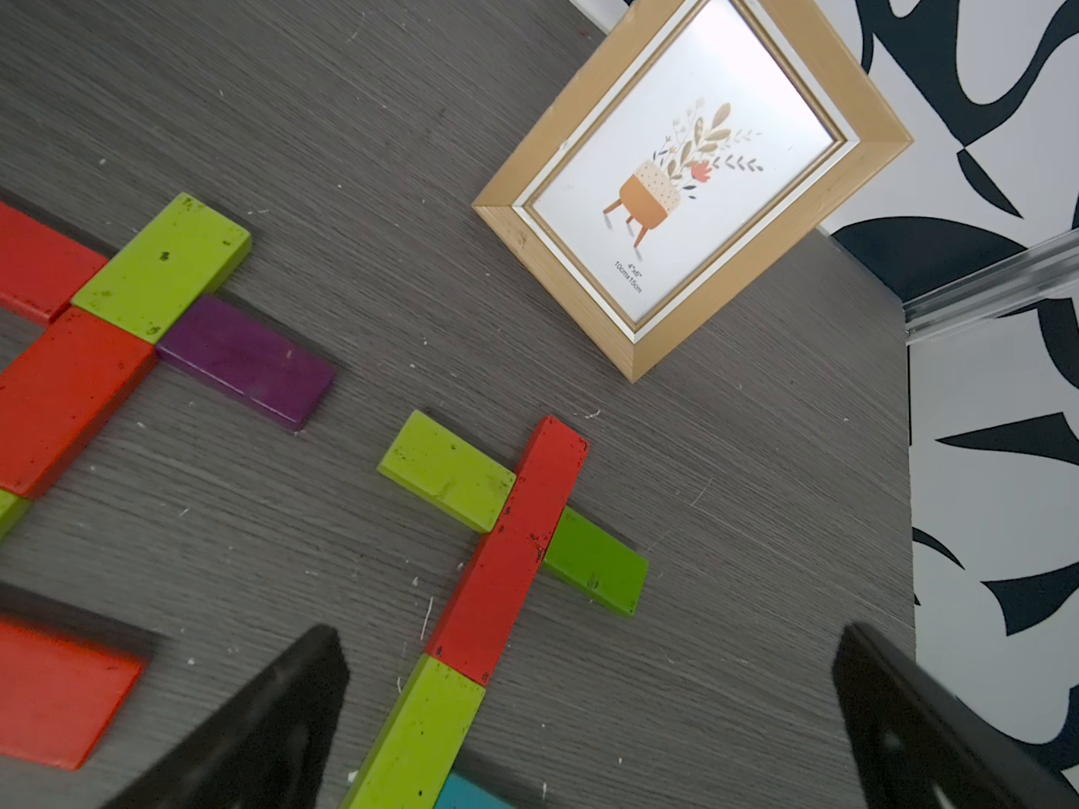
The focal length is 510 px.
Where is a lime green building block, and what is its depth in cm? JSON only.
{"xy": [416, 747], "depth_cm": 20.1}
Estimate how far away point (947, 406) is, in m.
0.538
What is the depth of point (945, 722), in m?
0.068
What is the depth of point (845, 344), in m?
0.492
